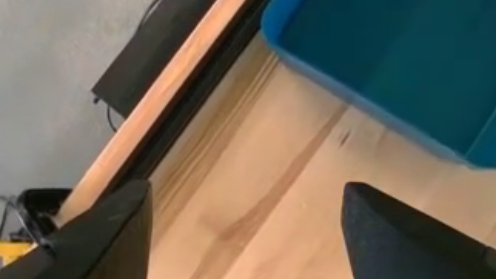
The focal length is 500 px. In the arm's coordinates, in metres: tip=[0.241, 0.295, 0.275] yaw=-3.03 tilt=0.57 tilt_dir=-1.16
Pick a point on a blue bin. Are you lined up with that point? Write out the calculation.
Blue bin: pixel (435, 25)
Spot straight below the gripper: (295, 215)
Offset right in the picture ≈ 0.113 m
Offset up in the picture ≈ 0.145 m
Picture right, in the arm's axes = (cos(yaw), sin(yaw)) = (cos(-3.03), sin(-3.03)) = (-0.994, -0.111)
Picture up, in the arm's axes = (-sin(yaw), cos(yaw)) = (0.111, -0.994)
Move = offset right × picture right + offset up × picture up = 0.113 × (-0.994, -0.111) + 0.145 × (0.111, -0.994) = (-0.096, -0.157) m
Target = tip + move = (0.241, 0.295) + (-0.096, -0.157) = (0.145, 0.138) m
Length of the move = √((-0.096)² + (-0.157)²) = 0.184 m
Lined up (within 0.02 m)? 0.184 ≥ 0.02, so no
